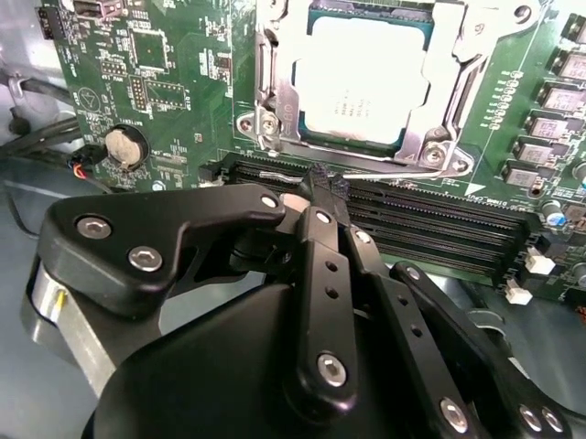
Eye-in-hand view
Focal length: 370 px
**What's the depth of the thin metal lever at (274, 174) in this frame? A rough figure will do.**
Around 17 centimeters.

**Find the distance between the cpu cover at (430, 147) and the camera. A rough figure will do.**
Around 14 centimeters.

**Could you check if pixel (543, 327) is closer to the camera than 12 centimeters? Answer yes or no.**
No.

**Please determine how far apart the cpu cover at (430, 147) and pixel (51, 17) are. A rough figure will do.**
Around 17 centimeters.

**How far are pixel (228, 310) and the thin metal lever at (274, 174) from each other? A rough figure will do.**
Around 11 centimeters.

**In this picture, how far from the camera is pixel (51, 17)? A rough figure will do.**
Around 16 centimeters.

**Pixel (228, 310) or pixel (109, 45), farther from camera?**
Pixel (109, 45).

